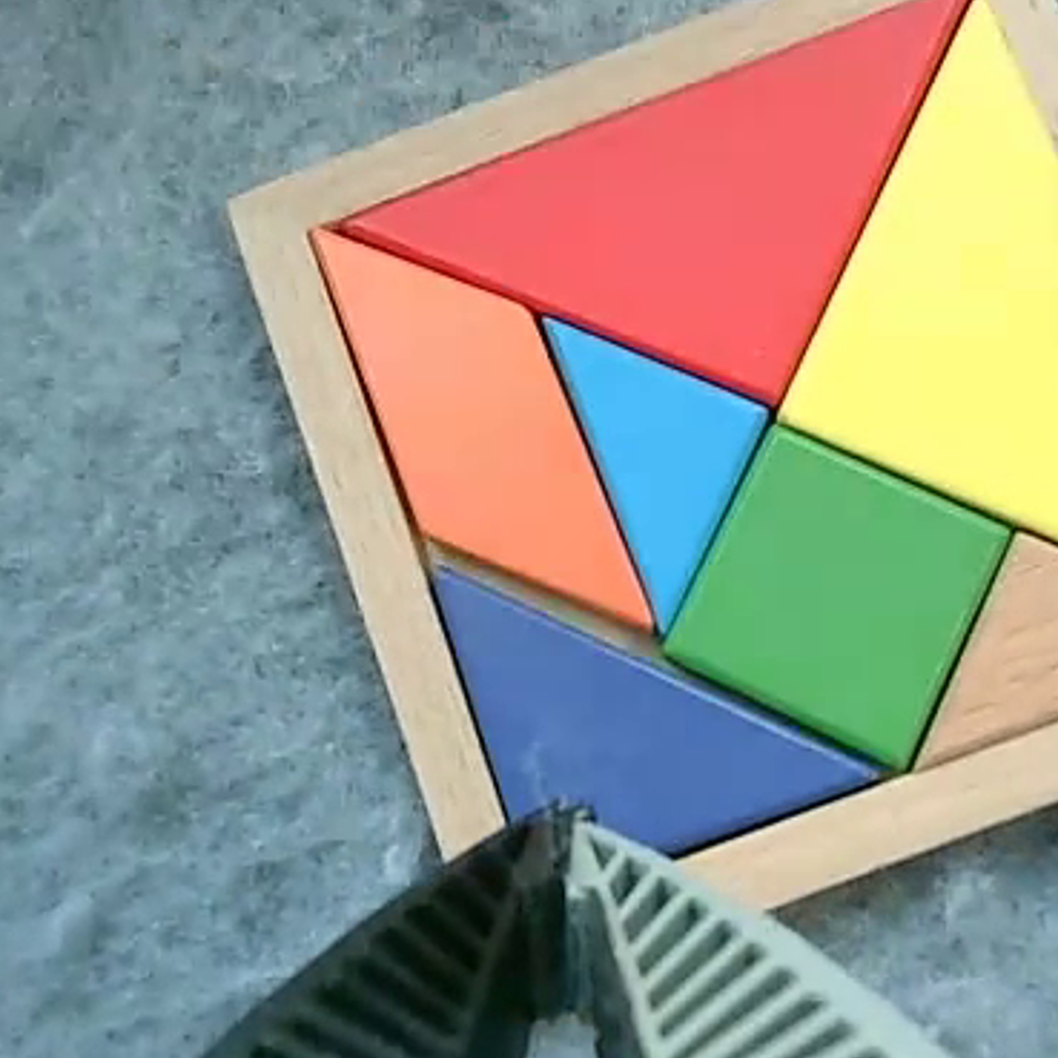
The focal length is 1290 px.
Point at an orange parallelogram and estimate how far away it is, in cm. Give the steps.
Pixel: (483, 431)
Opposite edges: (395, 467), (565, 399)
Span in the image = √((565 − 395)² + (467 − 399)²) = 183 px
True span ≈ 2.5 cm
Distance from the camera = focal length × true span / span in the image = 1290 × 2.5 / 183 = 17.6 cm
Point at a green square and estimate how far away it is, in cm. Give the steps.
Pixel: (841, 583)
Opposite edges: (714, 538), (957, 652)
Span in the image = √((957 − 714)² + (652 − 538)²) = 268 px
True span ≈ 3.5 cm
Distance from the camera = focal length × true span / span in the image = 1290 × 3.5 / 268 = 16.8 cm
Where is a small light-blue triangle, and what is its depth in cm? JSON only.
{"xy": [669, 457], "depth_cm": 17.7}
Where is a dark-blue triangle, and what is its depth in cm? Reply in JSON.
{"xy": [626, 726], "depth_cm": 17.3}
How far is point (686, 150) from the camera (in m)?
0.183
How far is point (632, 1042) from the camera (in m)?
0.100
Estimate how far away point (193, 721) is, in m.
0.187
